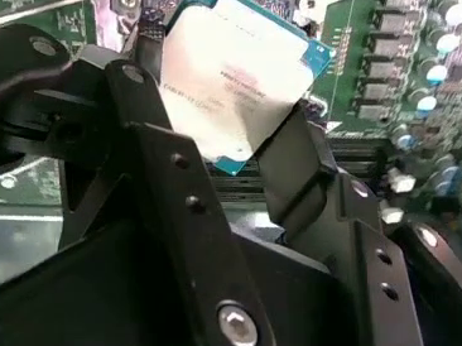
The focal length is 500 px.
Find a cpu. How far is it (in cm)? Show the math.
Position in the image: (235, 76)
Edge pixels: (163, 39), (286, 115)
Size in the image = √((286 - 163)² + (115 - 39)²) = 145 px
True size ≈ 4.3 cm
Distance from the camera = focal length · true size / size in the image = 500 · 4.3 / 145 = 14.8 cm
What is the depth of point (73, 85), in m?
0.107
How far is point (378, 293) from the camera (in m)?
0.081
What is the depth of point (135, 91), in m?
0.105
